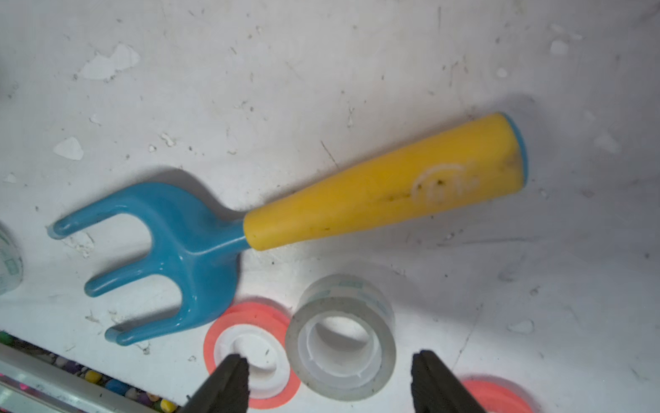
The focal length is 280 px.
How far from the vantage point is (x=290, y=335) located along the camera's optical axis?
12.1 cm

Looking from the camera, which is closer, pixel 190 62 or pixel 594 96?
pixel 594 96

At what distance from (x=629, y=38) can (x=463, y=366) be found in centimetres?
13.0

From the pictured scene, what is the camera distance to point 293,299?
13.8cm

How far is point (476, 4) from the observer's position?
9.9 centimetres

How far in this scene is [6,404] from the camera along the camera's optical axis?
19.9cm

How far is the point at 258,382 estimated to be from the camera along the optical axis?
149mm

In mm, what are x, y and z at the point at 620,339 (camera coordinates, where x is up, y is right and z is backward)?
(-50, 117, -115)

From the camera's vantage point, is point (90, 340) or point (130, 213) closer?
point (130, 213)

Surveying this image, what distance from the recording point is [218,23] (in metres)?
0.115

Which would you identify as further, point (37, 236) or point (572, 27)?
point (37, 236)

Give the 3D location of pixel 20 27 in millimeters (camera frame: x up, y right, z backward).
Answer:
(79, -146, -131)

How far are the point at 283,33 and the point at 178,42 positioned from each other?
47 millimetres

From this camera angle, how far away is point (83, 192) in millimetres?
145

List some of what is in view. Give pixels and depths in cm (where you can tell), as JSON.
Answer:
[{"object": "red-orange roll", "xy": [216, 334], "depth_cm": 14.1}, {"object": "toy garden fork", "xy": [190, 239], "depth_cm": 12.3}, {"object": "clear tape roll", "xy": [341, 343]}]

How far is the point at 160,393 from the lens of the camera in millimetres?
167

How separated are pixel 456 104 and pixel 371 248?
0.063 m

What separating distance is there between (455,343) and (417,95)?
10.1cm
